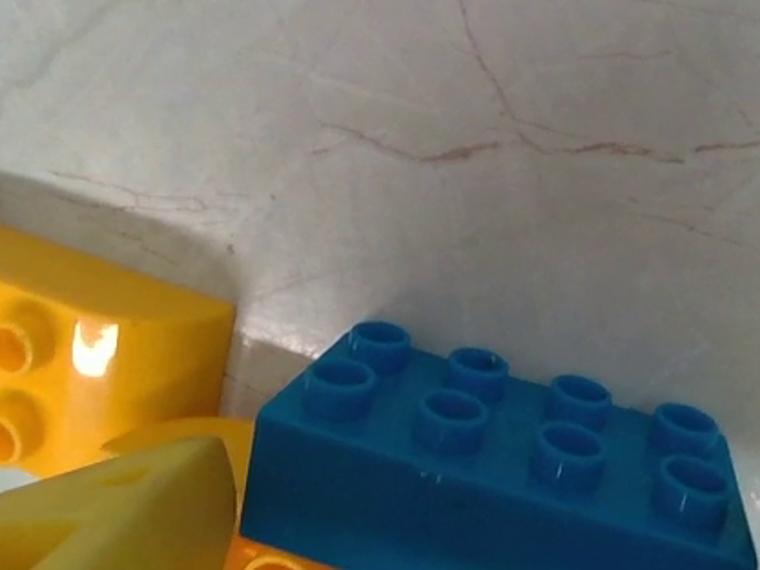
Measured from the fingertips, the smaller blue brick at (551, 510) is 15 mm away.
